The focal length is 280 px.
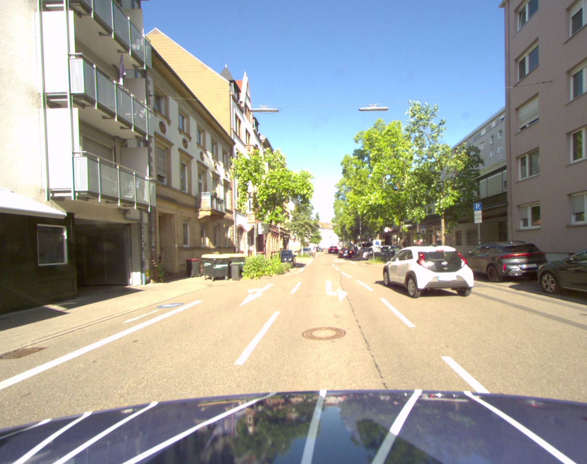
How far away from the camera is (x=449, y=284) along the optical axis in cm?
630

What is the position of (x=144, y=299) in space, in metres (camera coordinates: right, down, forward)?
(-5.28, 2.45, 10.67)

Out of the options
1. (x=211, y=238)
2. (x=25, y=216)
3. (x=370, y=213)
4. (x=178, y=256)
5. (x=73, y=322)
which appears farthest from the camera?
(x=370, y=213)

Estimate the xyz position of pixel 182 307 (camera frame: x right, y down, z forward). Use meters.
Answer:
(-3.40, 2.39, 9.12)

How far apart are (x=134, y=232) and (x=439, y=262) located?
1240 cm

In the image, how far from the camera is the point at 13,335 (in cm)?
665

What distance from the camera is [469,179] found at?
1707 centimetres

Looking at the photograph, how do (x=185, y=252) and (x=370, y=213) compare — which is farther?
(x=370, y=213)

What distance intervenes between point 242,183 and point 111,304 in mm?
9609

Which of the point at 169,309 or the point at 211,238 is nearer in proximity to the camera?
the point at 169,309

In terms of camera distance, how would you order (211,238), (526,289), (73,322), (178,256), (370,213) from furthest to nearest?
(370,213), (211,238), (178,256), (526,289), (73,322)

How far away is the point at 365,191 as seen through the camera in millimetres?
36063

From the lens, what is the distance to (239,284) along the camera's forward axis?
14.5 meters

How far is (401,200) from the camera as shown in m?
22.5

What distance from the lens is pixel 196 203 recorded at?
18.6 metres

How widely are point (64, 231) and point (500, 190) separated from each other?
2493 centimetres

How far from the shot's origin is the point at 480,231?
944 inches

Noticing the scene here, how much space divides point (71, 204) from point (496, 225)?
29.0 m

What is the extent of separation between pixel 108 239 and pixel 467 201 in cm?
1973

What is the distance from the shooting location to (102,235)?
13.2 meters

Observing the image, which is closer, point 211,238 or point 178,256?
point 178,256

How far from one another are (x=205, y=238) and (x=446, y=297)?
640 inches

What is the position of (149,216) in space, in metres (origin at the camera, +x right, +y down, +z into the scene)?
(-6.52, -0.67, 13.90)
